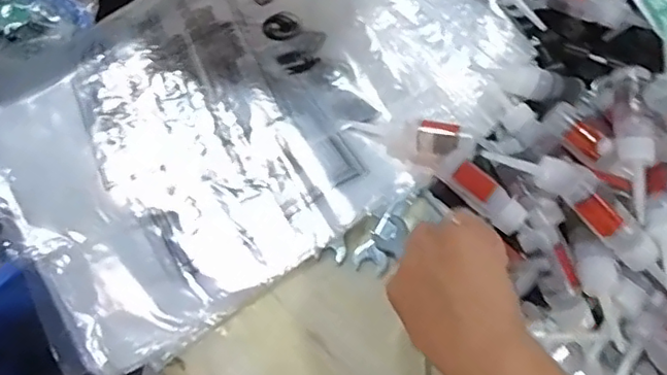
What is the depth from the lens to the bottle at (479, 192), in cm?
44.2
